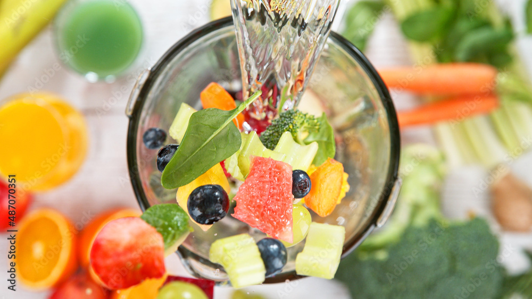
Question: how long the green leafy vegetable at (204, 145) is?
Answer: Based on the photo, the length of the green leafy vegetable at (204, 145) is estimated at 6.4 cm.

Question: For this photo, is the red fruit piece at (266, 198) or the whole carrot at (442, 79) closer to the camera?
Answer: Between the red fruit piece at (266, 198) and the whole carrot at (442, 79), the lens is nearest to the red fruit piece.

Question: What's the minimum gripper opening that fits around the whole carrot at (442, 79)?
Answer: The width of the whole carrot at (442, 79) is 2.4 cm.

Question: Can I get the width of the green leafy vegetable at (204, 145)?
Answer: The green leafy vegetable at (204, 145) is approximately 2.2 cm in width.

